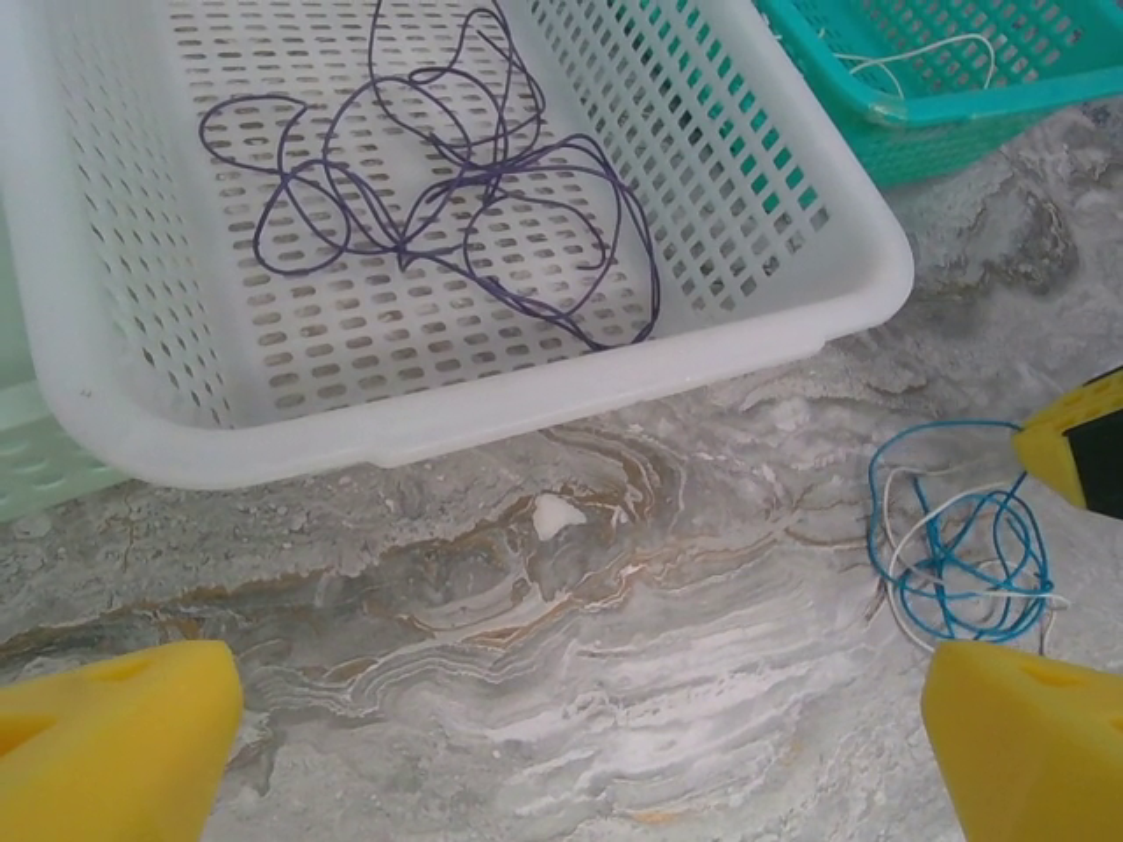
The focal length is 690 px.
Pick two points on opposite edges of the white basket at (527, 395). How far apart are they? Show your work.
Physical size ≈ 26.3 cm
Edges: (13, 244), (908, 244)
Size in pixels = 908 − 13 = 895 px
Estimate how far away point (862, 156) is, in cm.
34.0
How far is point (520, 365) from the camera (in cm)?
29.6
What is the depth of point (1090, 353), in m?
0.419
